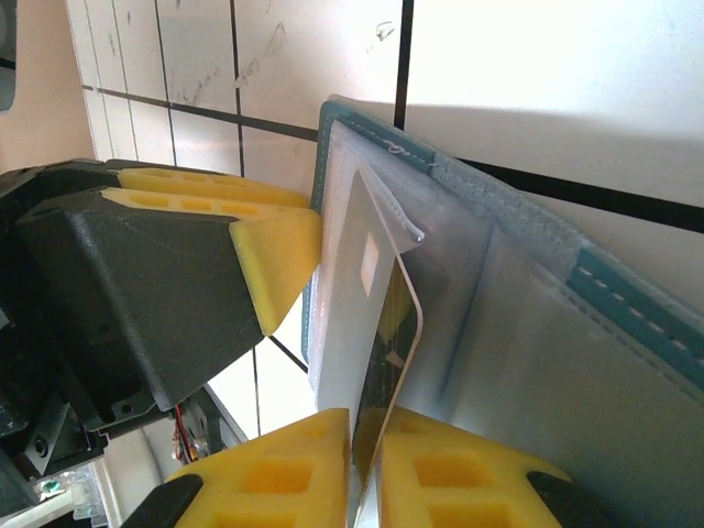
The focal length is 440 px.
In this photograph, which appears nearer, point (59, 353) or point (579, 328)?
point (579, 328)

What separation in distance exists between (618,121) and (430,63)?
1.80 inches

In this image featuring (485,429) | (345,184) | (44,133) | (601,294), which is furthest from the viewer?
(44,133)

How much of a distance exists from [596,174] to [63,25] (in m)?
0.624

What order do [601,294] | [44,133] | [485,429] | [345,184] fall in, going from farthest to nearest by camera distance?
[44,133] > [345,184] > [485,429] > [601,294]

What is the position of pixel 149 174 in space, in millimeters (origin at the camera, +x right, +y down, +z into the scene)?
(-69, -32, 148)

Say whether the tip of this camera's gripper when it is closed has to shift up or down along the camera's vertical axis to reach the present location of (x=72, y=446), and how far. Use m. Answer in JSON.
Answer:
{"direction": "down", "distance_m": 0.099}

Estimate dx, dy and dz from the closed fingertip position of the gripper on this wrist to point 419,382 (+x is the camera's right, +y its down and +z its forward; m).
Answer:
(0.014, -0.007, 0.011)

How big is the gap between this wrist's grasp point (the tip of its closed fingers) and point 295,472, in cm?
2.6

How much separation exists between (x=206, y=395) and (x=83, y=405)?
0.231 m

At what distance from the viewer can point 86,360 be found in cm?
11.3

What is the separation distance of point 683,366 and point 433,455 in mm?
40

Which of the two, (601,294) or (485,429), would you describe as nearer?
(601,294)

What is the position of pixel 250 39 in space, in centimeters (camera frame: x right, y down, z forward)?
(-3.9, -8.8, 16.6)

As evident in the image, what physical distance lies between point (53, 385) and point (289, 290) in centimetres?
6.6

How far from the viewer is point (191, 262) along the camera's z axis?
0.108 metres

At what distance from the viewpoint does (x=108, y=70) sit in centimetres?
36.4

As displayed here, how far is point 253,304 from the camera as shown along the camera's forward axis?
0.119m

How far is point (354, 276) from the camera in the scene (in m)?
0.121

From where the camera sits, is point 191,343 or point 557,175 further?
point 191,343

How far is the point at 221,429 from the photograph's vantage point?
1.076 ft

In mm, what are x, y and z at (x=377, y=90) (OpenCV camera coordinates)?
(7, -49, 118)

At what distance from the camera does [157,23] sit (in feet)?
0.801

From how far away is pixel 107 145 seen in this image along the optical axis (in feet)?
1.458

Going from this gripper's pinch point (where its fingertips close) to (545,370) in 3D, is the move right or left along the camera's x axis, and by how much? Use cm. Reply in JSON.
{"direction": "right", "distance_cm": 3.5}

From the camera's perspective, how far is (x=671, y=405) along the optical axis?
0.067m

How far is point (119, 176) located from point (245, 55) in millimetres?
73
